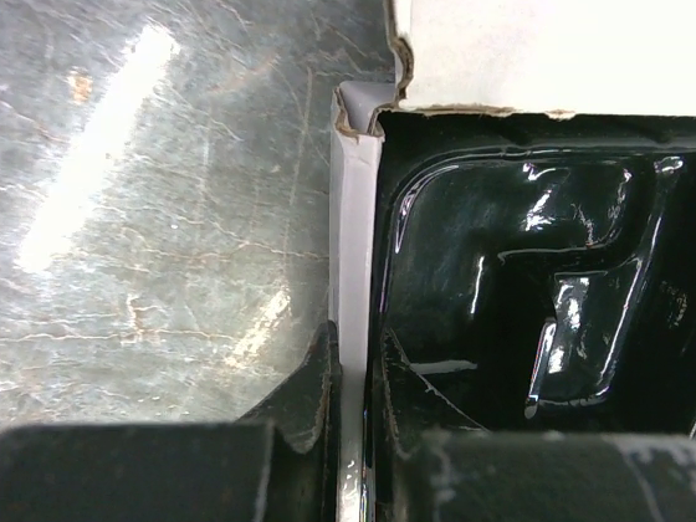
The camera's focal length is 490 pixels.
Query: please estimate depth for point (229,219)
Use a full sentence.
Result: The range from the camera to point (229,219) is 0.181 metres.
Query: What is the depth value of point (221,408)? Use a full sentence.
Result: The camera is separated from point (221,408) by 0.216 metres.
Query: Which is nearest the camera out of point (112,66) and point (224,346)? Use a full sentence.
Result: Between point (112,66) and point (224,346), the one closer to the camera is point (112,66).
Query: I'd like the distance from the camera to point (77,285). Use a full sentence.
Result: Point (77,285) appears at a camera distance of 0.180 metres.
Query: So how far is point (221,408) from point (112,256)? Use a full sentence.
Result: The distance of point (221,408) from point (112,256) is about 0.082 metres.
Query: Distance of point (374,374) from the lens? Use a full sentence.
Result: The distance between the lens and point (374,374) is 0.103 metres.
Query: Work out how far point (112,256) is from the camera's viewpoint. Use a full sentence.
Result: Point (112,256) lies at roughly 0.178 metres from the camera.
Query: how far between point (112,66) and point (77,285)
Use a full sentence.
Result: Measured point to point, point (112,66) and point (77,285) are 0.078 metres apart.
